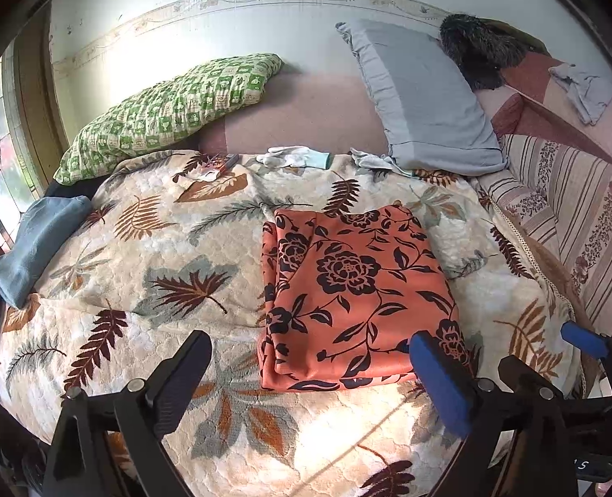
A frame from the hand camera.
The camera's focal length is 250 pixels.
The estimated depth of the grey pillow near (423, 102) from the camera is 496 mm.
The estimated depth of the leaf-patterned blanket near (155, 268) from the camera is 347 mm.
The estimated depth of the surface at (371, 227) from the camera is 374 mm.
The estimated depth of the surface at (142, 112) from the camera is 477 mm.
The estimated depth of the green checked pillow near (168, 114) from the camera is 486 mm.
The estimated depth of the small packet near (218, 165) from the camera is 560 mm.
